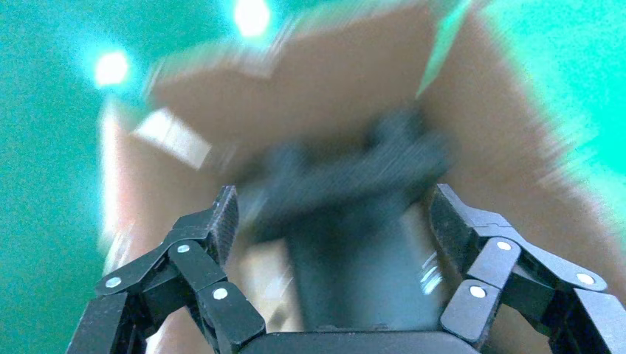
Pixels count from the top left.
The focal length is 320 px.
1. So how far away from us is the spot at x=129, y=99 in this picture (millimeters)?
461
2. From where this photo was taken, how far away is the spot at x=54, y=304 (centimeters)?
40
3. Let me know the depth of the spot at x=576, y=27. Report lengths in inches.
17
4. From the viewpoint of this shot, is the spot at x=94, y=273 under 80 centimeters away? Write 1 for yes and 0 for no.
1
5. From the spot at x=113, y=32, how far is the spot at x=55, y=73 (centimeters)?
11
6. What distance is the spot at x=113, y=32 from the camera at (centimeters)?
49
